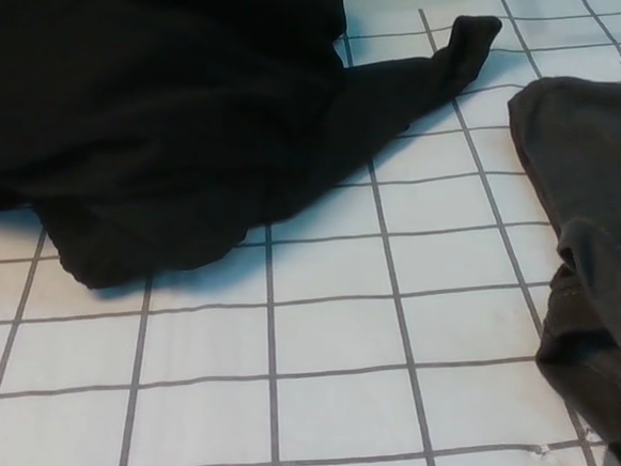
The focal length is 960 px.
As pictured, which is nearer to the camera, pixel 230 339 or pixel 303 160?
pixel 230 339

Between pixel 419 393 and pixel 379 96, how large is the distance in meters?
0.20

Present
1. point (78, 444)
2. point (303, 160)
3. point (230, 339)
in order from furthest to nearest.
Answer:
point (303, 160) > point (230, 339) > point (78, 444)

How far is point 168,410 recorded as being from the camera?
31.4 centimetres

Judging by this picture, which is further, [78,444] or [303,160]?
[303,160]

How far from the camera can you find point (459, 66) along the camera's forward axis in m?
0.49

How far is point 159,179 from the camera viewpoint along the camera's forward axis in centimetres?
34.6

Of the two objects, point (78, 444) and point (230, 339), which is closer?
point (78, 444)

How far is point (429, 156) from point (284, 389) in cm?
16.1

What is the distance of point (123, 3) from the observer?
0.39m

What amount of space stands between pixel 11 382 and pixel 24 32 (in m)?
0.13

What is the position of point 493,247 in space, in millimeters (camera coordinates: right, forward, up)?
(72, 381, -6)

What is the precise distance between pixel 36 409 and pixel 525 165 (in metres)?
0.23

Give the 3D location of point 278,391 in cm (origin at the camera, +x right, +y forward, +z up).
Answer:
(-1.1, 32.0, -5.3)

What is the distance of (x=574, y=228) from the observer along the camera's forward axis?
320 millimetres

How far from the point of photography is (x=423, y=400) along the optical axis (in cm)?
31.4

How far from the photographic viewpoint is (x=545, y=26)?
21.56 inches

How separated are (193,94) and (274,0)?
0.10 m

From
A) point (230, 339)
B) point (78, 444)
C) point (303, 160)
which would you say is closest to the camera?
point (78, 444)

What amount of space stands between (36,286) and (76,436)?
8.5cm

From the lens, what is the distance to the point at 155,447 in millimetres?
302

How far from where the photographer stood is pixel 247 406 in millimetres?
314

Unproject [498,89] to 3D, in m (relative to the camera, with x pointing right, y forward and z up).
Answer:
(0.095, 0.491, 0.073)
